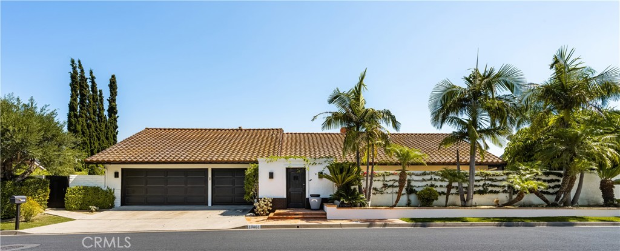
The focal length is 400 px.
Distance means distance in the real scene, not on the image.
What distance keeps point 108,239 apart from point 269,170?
6878mm

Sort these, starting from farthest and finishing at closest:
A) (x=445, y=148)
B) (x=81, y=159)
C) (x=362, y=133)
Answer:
(x=445, y=148) > (x=81, y=159) > (x=362, y=133)

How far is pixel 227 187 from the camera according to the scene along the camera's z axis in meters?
19.6

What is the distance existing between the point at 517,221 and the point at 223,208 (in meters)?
11.9

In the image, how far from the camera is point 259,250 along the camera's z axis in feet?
30.5

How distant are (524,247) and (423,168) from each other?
11.4 m

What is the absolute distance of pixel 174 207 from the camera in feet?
61.8

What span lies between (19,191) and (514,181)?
19.7 metres

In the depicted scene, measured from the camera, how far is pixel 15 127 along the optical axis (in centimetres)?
1577

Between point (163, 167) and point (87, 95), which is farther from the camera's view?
point (87, 95)

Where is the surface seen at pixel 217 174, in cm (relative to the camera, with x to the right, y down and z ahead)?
(-449, 240, 1967)

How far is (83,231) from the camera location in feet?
41.9

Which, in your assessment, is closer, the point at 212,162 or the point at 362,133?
the point at 362,133

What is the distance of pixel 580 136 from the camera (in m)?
16.1

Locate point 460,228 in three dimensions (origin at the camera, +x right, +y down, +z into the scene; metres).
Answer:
(4.87, 3.32, 13.09)

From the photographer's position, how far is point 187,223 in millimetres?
14164

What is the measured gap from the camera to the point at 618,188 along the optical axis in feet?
59.4

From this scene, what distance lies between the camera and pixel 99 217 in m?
16.0

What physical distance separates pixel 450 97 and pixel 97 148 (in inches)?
946

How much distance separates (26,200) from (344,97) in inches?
478

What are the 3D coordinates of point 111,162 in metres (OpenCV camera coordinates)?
(-9.11, 1.71, 18.53)

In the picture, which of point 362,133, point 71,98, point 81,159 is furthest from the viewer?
point 71,98

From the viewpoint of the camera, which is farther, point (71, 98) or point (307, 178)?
point (71, 98)
